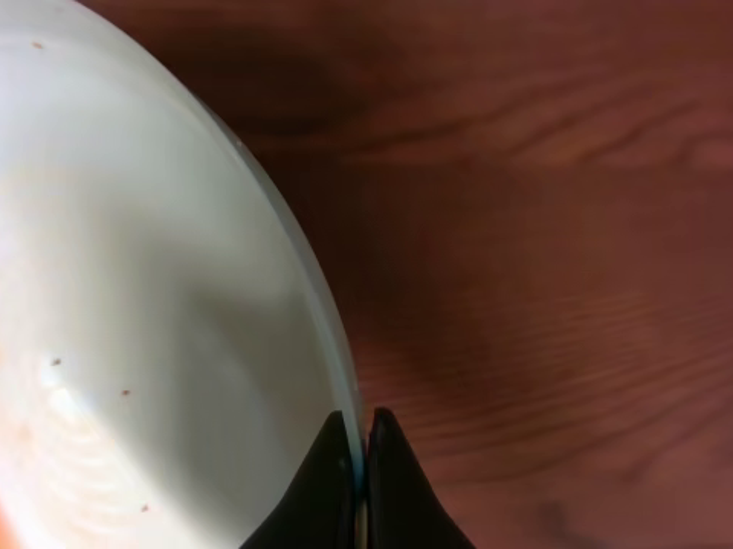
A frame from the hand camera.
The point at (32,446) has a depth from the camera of 13.1 centimeters.
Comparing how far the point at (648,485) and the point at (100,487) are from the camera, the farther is the point at (648,485).
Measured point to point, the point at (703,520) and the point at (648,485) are 4.3 centimeters apart.
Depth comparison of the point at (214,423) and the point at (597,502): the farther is the point at (597,502).
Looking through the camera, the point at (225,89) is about 24.2 centimeters away.
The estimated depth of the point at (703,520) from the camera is 28.7 centimeters.
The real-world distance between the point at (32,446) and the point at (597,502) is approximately 26.7 centimeters.
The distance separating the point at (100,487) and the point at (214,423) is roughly 3.8 centimeters.
